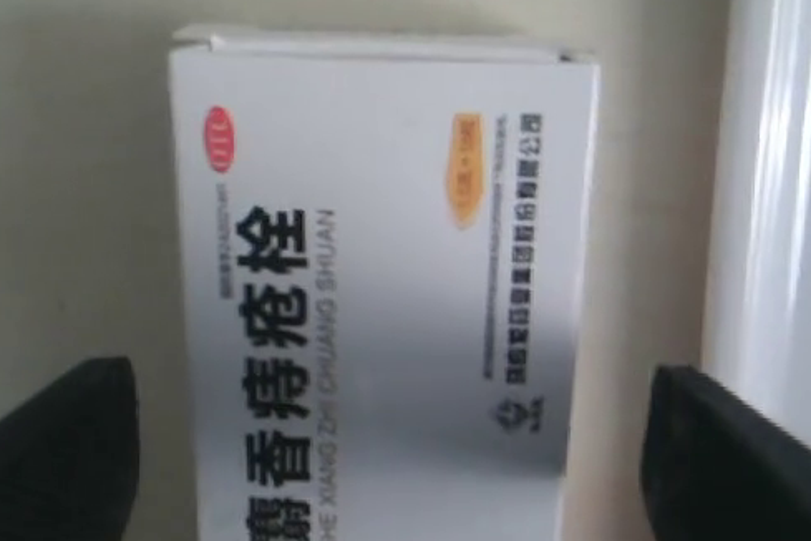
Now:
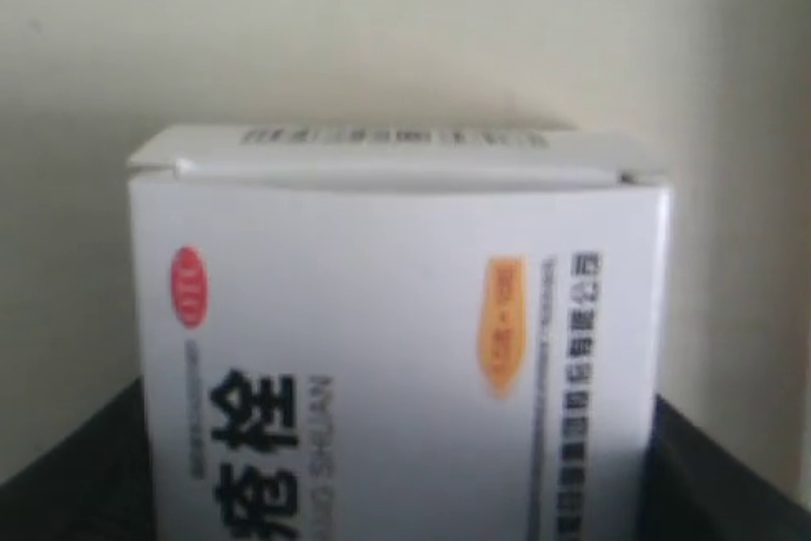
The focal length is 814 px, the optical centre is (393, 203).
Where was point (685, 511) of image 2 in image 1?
on the gripper
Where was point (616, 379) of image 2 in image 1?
[555, 217]
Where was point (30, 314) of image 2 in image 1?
[75, 191]
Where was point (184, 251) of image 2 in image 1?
[216, 110]
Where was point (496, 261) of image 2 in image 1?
[460, 117]
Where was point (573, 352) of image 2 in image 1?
[521, 194]
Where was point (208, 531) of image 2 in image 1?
[233, 341]
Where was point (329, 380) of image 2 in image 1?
[332, 212]
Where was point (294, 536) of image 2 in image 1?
[303, 342]
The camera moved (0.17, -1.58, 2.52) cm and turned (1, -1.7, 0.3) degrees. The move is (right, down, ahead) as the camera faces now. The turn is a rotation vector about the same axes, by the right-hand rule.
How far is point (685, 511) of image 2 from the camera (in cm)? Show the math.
In image 1: it moves with the camera, so can't triangulate
Estimated depth: about 8.4 cm
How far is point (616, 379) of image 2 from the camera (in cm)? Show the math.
In image 1: (555, 217)
Lens distortion: small
Without the rotation = (555, 217) rotated by (-1, 1.7, -0.3) degrees = (580, 230)
Shift in y = 230 - 379 = -149 px
Pixels from centre = 230 - 203 = 27 px
Depth = (focal length * move down - pixels from centre * move ahead) / shift = (814 * (-1.58) - 27 * 2.52) / (-149) = (-1286.12 - 68.04) / (-149) = -1354.16 / (-149) = 9.1 cm
